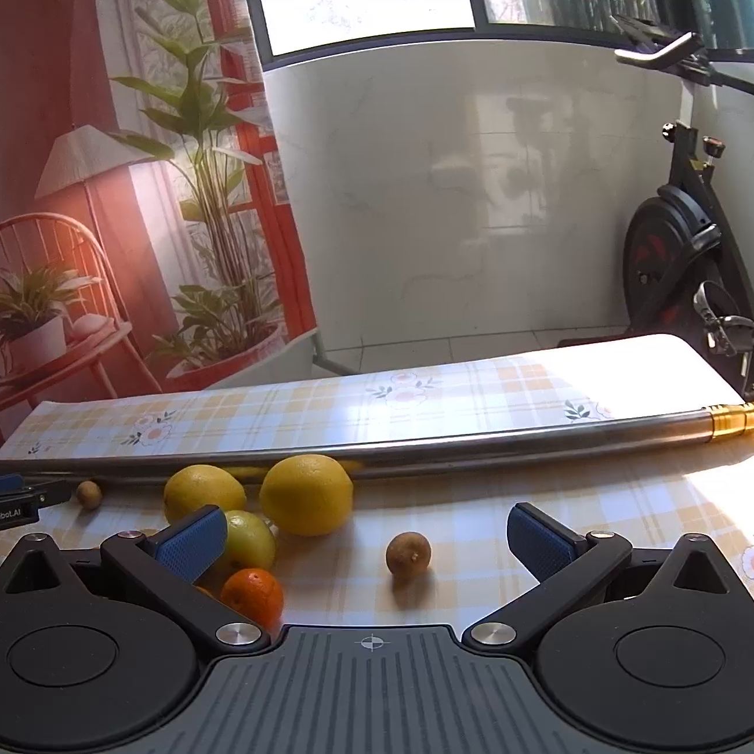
A grasp on the brown fruit located at (x=408, y=551) requires a jaw opening of about 2.6 cm.
When the exercise bike and the green fruit located at (x=249, y=543) are compared by distance to the camera, the closer is the green fruit.
In this image, the depth of the tangerine located at (x=253, y=593) is roughly 22.2 cm.
